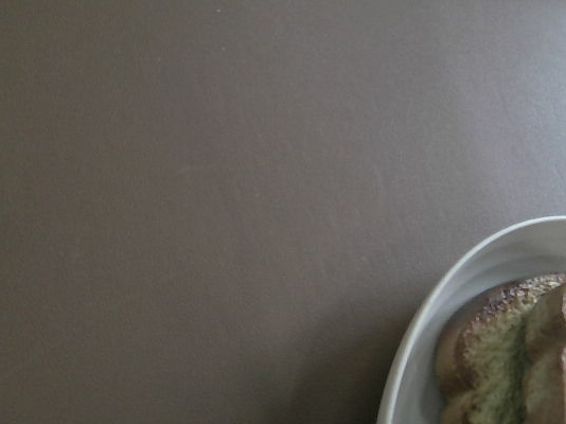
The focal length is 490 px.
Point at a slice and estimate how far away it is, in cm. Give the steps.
Position in the image: (480, 348)
Opposite edges: (436, 361), (522, 385)
Size in the image = √((522 - 436)² + (385 - 361)²) = 89 px
Real size ≈ 2.8 cm
Depth = focal length · real size / size in the image = 490 · 2.8 / 89 = 15.4 cm
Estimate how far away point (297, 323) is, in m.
0.172
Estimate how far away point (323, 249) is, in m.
0.183
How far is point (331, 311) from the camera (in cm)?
17.7
